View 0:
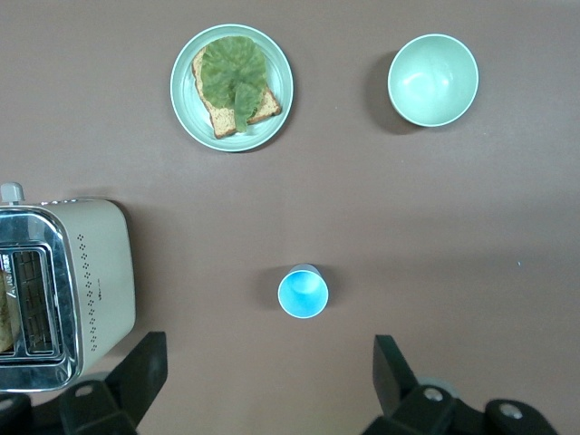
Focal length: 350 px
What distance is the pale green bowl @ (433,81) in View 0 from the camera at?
56.0 cm
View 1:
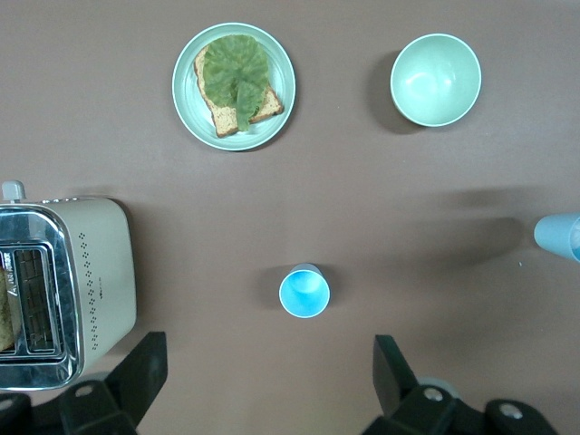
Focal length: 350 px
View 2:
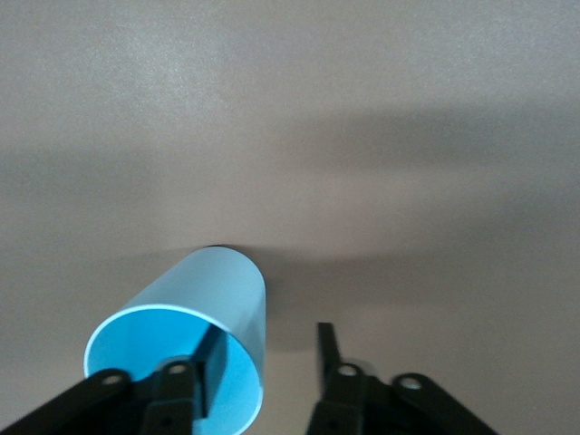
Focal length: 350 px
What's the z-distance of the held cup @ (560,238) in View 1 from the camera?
51.0 cm
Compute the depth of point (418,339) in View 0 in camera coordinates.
63.0 cm
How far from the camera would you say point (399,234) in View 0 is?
60.7 cm
